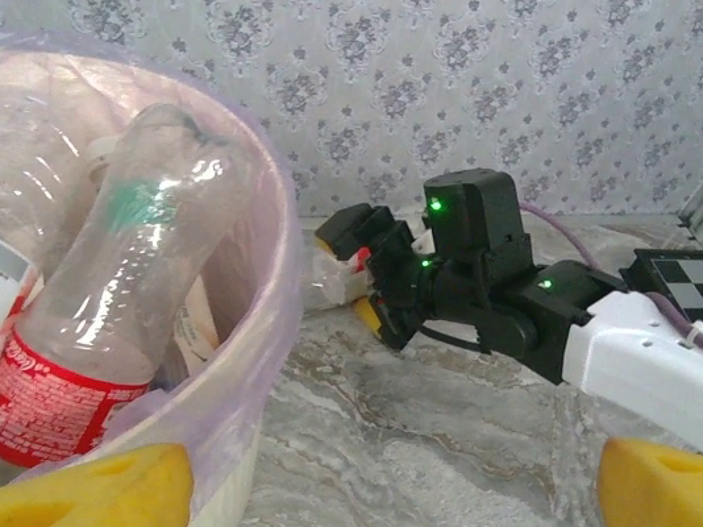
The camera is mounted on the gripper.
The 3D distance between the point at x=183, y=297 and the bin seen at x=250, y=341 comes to 7.7cm.
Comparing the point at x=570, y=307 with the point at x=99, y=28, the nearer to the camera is the point at x=570, y=307.
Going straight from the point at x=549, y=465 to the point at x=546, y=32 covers 45.8cm.
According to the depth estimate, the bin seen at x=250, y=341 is 19.8cm from the camera.
